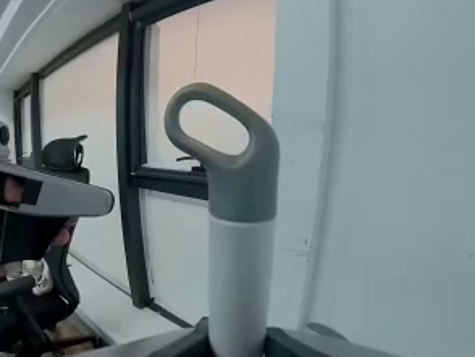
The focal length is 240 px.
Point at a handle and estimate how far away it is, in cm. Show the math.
Position in the image: (241, 183)
Edge pixels: (204, 165), (271, 129)
Size in pixels = √((271 − 204)² + (165 − 129)²) = 76 px
Actual size ≈ 2.5 cm
Depth = focal length × actual size / size in pixels = 240 × 2.5 / 76 = 7.9 cm
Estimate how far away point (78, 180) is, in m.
0.917
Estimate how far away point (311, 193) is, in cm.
45.1
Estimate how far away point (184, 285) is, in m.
1.239
